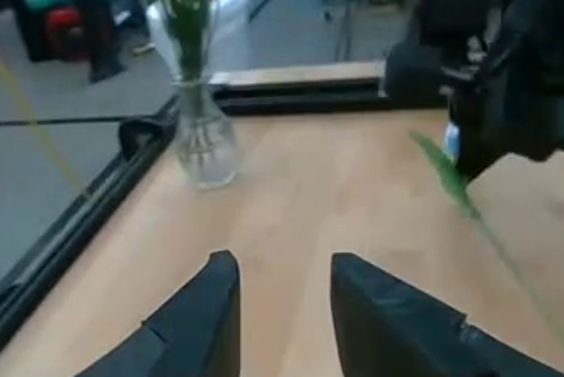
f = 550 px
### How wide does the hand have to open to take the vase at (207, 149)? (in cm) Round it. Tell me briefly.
The width of the vase at (207, 149) is 7 cm.

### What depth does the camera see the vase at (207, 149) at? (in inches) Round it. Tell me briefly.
Seen from the camera, the vase at (207, 149) lies at a depth of 25 in.

